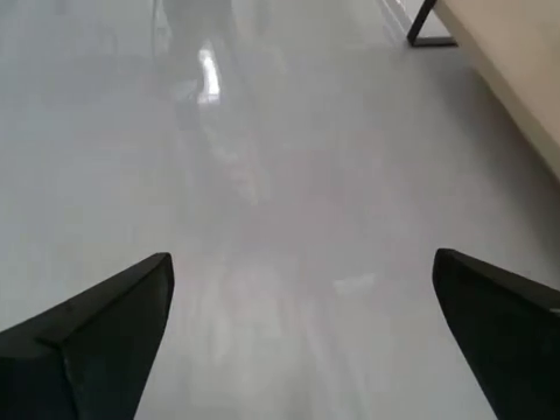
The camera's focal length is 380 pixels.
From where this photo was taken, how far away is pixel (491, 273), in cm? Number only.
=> 9.1
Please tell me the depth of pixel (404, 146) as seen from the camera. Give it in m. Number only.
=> 0.268
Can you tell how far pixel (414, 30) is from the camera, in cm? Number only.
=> 31.9
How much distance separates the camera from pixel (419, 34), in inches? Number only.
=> 13.0
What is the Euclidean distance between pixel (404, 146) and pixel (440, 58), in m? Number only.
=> 0.119
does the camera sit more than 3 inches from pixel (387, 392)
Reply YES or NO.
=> YES
